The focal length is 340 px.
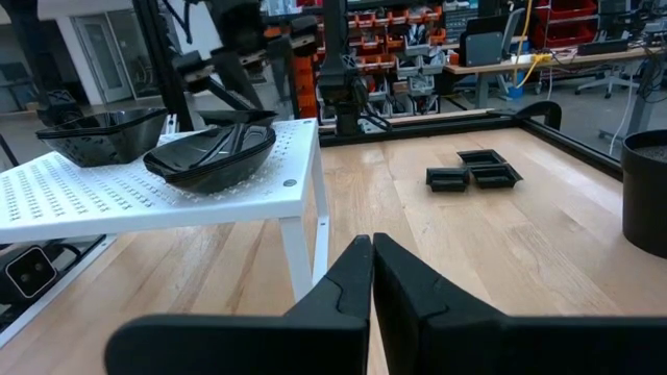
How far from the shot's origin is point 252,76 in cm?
41.9

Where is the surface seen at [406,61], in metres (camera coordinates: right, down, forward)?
(0.477, -0.852, 2.234)

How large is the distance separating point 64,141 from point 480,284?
0.409 metres

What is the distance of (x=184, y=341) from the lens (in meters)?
0.034

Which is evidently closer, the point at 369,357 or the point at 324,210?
the point at 369,357

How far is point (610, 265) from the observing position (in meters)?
0.318

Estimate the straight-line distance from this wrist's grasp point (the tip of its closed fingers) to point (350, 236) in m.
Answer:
0.305

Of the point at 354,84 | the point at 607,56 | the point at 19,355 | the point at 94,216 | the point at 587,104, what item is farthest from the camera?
the point at 587,104

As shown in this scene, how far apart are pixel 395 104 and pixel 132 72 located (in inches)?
141.44

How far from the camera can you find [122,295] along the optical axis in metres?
0.358

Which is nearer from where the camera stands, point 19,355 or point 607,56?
point 19,355

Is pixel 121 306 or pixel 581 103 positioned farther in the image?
pixel 581 103

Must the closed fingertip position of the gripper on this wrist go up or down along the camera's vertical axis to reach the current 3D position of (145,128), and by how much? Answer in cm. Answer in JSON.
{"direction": "up", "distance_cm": 8.1}

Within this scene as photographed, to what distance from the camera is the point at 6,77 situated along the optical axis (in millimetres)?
3650

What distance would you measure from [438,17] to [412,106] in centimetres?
58.8

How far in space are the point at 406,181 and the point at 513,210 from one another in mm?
163

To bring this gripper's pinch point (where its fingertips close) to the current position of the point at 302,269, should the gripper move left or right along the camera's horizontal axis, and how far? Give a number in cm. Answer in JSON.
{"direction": "left", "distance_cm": 3.4}

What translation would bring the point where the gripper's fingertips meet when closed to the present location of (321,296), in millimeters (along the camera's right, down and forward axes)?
(-13, 2, -44)

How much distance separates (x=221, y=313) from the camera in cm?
31.7

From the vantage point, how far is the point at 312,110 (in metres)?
2.660

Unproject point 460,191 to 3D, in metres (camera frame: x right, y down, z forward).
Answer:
(0.181, 0.002, 0.487)

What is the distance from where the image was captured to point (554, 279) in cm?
31.0

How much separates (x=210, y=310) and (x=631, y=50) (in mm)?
2876

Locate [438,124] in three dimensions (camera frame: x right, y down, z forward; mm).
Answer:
(228, -145, 744)

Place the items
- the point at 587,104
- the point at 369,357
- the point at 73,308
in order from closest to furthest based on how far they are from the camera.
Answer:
the point at 369,357, the point at 73,308, the point at 587,104

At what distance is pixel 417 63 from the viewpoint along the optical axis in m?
2.193

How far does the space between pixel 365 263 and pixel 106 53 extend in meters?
5.207
